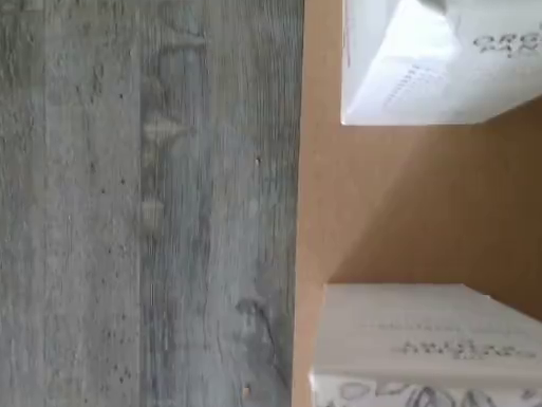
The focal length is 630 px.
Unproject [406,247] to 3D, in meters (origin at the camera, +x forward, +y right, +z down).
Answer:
(0.300, 0.064, 0.021)

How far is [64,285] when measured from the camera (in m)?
0.375

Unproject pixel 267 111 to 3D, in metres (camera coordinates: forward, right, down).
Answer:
(0.373, -0.002, -0.053)

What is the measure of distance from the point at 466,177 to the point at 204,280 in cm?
16.2

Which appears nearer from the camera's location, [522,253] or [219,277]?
[522,253]

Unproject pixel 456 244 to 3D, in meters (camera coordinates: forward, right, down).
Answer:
(0.298, 0.088, 0.019)

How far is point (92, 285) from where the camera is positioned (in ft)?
1.230

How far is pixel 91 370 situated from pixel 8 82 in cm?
17.3

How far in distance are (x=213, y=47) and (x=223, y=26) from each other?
0.50 inches

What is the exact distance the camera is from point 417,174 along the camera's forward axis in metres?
0.300

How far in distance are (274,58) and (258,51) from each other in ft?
0.033

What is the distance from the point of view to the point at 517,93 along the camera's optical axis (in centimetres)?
20.8

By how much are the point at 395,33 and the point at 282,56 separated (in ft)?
0.775

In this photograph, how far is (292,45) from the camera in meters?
0.373

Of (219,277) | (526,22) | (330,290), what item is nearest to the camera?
(526,22)

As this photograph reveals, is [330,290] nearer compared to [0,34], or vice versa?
[330,290]

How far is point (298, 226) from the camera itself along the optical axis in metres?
0.304

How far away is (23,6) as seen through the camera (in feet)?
1.238

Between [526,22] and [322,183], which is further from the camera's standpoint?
[322,183]

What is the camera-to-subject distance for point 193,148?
375 millimetres

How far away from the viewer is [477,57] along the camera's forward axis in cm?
15.1

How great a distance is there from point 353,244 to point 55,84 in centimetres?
20.0

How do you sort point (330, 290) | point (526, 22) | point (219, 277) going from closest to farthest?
point (526, 22) < point (330, 290) < point (219, 277)
